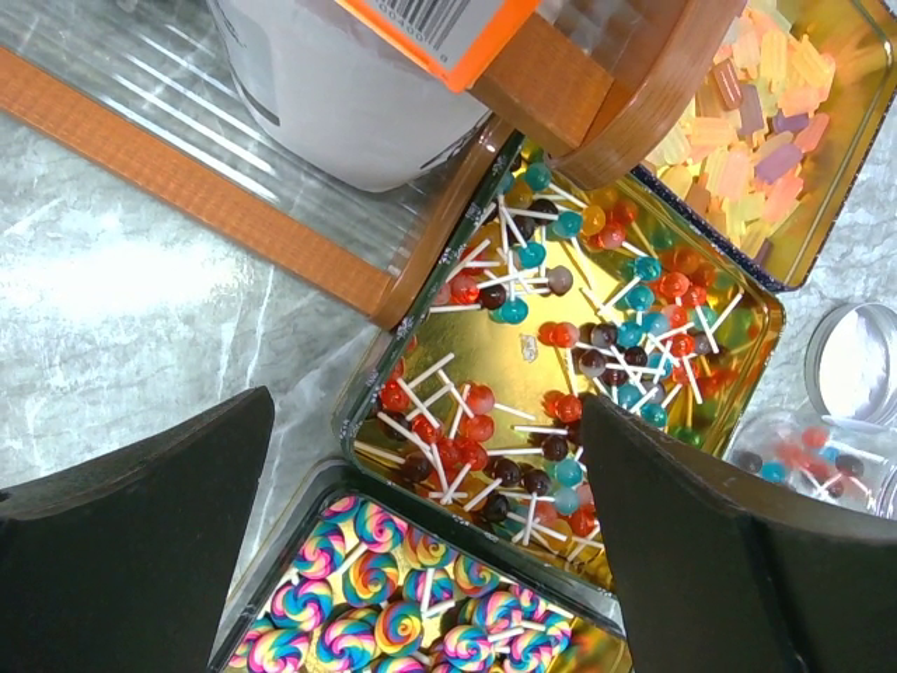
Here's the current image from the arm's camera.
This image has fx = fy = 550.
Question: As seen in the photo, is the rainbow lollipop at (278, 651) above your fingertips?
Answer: no

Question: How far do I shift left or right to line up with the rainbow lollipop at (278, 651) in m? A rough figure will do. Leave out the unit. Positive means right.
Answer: -0.07

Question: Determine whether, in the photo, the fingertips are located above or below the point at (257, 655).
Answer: above

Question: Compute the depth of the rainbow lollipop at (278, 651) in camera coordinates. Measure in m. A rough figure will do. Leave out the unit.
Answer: 0.24

